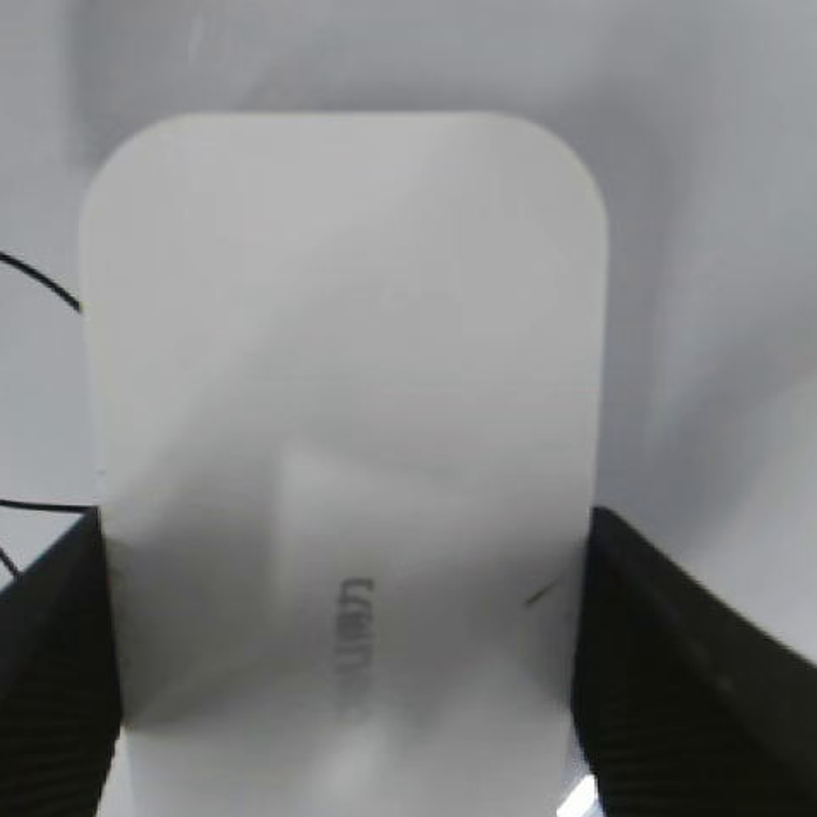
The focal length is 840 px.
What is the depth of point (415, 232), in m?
0.093
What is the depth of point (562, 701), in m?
0.107
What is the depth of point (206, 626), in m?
0.102
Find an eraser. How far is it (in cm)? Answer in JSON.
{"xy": [343, 379], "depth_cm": 9.6}
